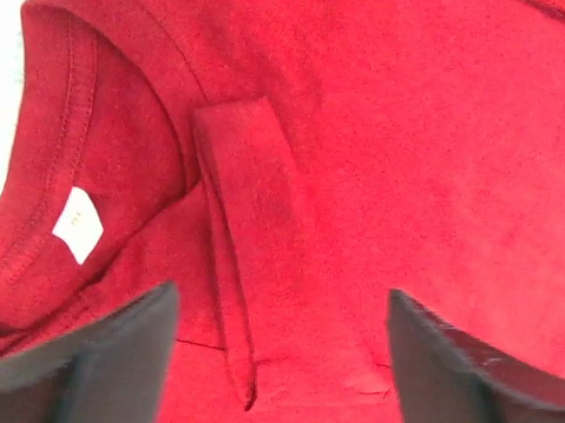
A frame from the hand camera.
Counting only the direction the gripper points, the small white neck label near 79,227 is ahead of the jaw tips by 5.7 cm.
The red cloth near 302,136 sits 11.7 cm from the gripper's fingertips.
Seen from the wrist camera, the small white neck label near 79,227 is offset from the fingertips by 9.6 cm to the left.
